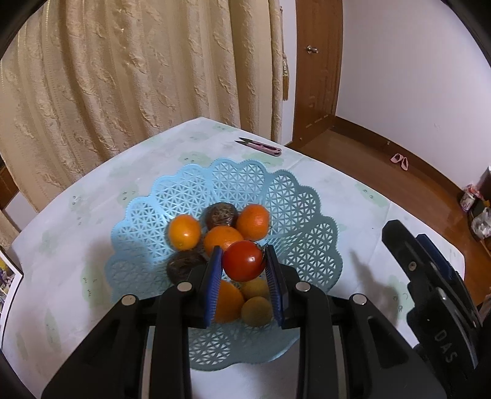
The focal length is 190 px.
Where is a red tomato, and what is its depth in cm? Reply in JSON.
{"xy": [242, 263], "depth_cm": 10.7}
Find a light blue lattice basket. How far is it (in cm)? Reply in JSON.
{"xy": [302, 236], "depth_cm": 18.1}
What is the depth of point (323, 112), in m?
1.727
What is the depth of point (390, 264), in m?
0.169
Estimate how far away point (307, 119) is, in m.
1.535
